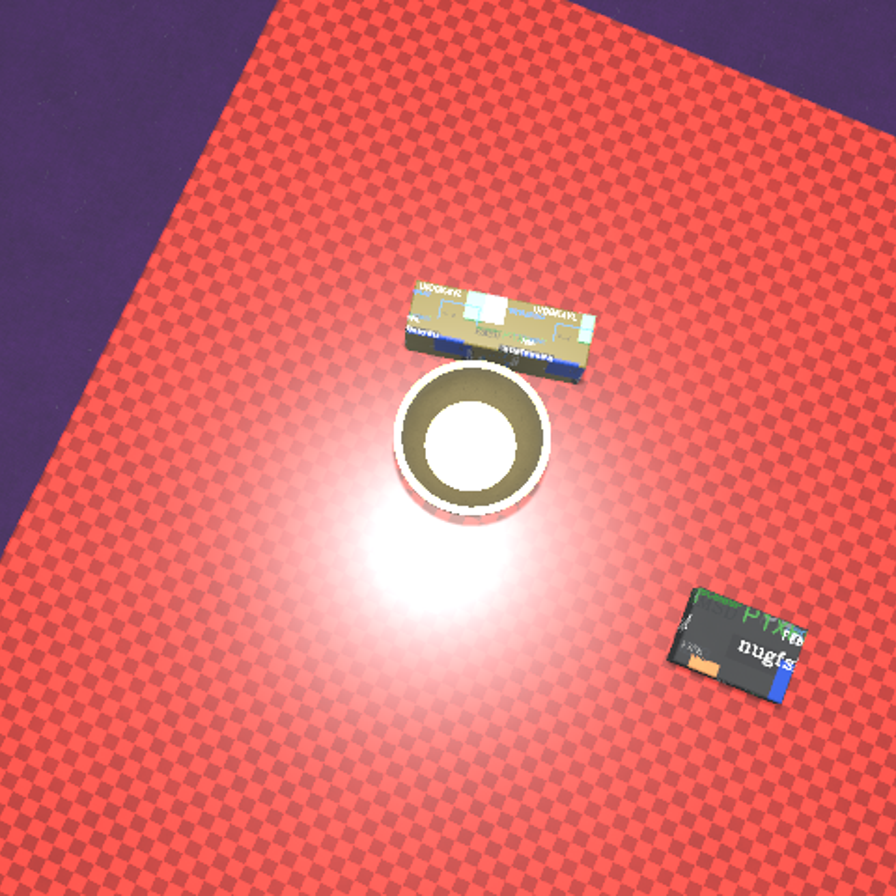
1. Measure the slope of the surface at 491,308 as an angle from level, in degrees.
0 degrees.
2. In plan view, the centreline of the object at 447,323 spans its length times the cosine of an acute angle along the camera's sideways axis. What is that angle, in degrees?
12 degrees.
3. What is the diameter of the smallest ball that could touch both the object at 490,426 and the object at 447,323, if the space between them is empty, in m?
0.005 metres.
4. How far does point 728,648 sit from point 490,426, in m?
0.177 metres.
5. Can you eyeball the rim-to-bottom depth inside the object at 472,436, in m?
0.030 metres.
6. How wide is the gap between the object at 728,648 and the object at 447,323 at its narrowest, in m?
0.130 metres.
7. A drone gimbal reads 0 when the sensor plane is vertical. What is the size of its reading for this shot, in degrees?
81 degrees.
